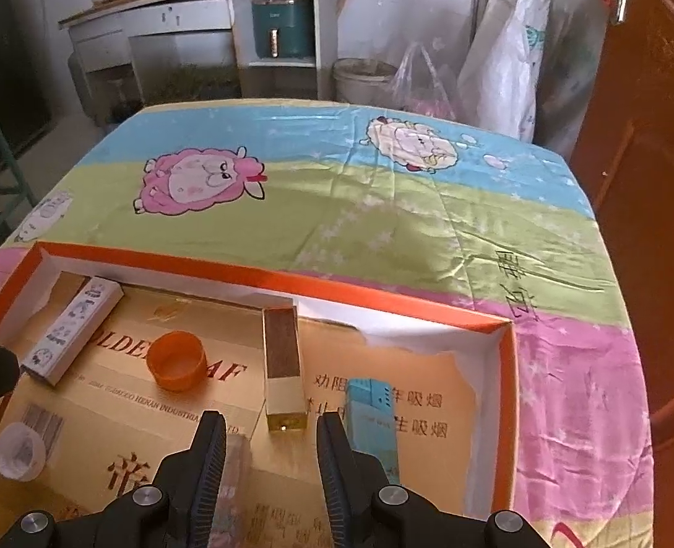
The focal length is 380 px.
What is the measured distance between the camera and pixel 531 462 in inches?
6.30

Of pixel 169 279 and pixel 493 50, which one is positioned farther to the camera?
pixel 493 50

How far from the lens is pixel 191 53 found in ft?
5.125

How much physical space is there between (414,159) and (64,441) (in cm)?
33.9

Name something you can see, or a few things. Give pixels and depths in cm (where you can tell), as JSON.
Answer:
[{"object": "clear cap", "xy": [19, 450]}, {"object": "orange cap", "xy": [175, 361], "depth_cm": 17.9}, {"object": "orange-rimmed cardboard tray", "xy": [269, 277], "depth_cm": 19.0}, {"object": "patterned box", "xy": [222, 530], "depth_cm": 11.2}, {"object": "white Hello Kitty box", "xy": [73, 339], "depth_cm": 17.3}, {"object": "light blue box", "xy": [371, 416], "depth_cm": 15.9}]

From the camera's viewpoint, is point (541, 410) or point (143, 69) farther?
point (143, 69)

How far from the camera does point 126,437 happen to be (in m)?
0.149

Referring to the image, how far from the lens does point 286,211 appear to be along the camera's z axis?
0.896 ft

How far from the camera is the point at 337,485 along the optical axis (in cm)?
8.1

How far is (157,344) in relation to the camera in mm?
177

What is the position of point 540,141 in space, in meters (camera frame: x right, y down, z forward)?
(0.739, -0.486, 1.176)

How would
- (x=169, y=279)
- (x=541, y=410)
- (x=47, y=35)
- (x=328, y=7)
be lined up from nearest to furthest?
(x=541, y=410), (x=169, y=279), (x=328, y=7), (x=47, y=35)

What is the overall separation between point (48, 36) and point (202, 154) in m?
2.551

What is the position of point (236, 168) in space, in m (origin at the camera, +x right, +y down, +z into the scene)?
(-0.084, -0.093, 0.314)

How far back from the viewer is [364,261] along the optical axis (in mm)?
242

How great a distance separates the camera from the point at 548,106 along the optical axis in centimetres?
112.7

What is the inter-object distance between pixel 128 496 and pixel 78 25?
1966 millimetres

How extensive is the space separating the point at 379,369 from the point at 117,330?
5.87 inches
